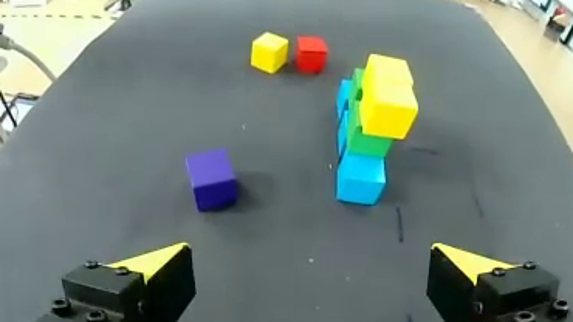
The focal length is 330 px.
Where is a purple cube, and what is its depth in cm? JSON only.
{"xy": [211, 172], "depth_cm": 21.1}
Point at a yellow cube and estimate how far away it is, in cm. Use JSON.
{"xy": [270, 51], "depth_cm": 33.7}
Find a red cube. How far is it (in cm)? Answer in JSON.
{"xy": [310, 48], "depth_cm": 35.1}
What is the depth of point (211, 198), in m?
0.216
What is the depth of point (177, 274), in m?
0.085
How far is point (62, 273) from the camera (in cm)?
15.7
